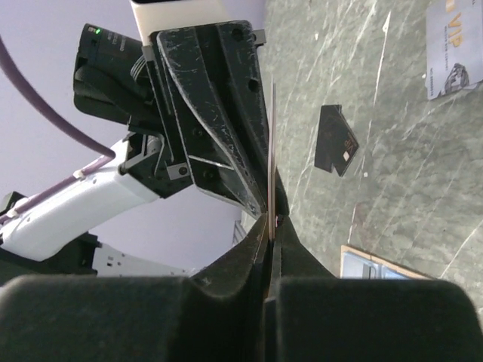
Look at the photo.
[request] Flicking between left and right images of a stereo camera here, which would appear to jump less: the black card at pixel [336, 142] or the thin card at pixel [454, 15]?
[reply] the black card
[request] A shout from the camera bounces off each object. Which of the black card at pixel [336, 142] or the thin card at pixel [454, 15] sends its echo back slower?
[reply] the black card
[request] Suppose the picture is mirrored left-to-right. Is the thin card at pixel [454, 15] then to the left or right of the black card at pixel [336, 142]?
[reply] left
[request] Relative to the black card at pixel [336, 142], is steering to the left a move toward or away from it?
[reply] away from
